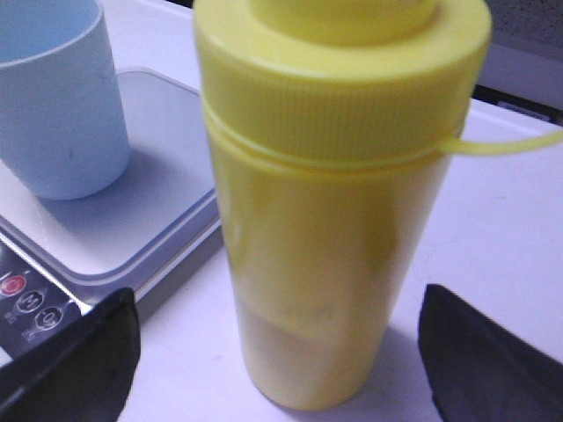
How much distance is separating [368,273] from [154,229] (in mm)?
132

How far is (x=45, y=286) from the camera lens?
21.0 cm

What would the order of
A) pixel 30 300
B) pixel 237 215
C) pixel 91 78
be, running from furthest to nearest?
pixel 30 300 > pixel 91 78 > pixel 237 215

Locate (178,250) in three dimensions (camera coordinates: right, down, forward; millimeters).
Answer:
(-51, 25, 221)

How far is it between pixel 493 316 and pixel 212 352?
141 millimetres

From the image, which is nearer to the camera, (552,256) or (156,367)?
(156,367)

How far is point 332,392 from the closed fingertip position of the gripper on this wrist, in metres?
0.076

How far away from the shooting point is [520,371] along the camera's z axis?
0.244 ft

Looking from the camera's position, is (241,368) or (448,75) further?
(241,368)

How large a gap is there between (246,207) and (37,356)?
5.1 cm

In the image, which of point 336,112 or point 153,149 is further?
point 153,149

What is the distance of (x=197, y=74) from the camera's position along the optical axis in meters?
0.383

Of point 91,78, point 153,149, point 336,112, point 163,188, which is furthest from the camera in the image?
point 153,149

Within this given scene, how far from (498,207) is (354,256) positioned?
0.202 m

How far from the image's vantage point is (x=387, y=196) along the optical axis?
9.5 centimetres

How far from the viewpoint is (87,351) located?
0.285 ft

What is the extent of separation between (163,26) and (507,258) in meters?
0.379

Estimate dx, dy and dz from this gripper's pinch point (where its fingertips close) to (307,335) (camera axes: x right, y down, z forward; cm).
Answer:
(0.6, 1.0, 1.9)

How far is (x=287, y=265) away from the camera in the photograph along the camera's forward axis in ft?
0.358

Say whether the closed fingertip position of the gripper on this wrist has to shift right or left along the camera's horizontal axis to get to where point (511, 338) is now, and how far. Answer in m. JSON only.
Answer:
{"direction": "right", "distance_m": 0.043}

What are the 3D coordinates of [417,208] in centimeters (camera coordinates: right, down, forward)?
(3.4, 0.2, 10.7)

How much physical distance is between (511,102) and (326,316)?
0.303 meters

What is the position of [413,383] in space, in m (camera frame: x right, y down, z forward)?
(0.061, 0.082, 0.197)

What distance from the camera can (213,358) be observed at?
0.205m

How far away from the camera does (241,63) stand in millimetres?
76

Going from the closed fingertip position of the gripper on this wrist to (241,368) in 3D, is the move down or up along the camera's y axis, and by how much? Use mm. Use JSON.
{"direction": "down", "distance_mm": 46}

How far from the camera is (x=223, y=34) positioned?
79 millimetres
